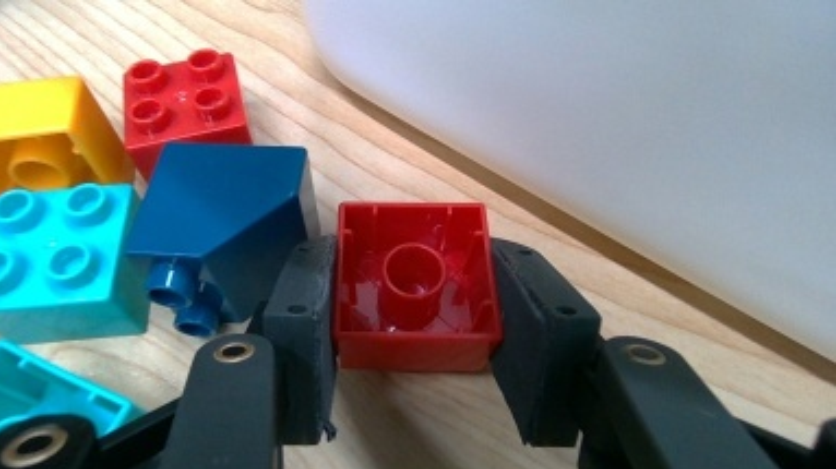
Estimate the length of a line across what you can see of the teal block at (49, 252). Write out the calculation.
Actual span ≈ 3.5 cm
Edge pixels: (44, 192), (57, 340)
Span in pixels = √((57 − 44)² + (340 − 192)²) = 149 px
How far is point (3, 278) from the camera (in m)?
0.096
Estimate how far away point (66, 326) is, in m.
0.106
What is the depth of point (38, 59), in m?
0.168
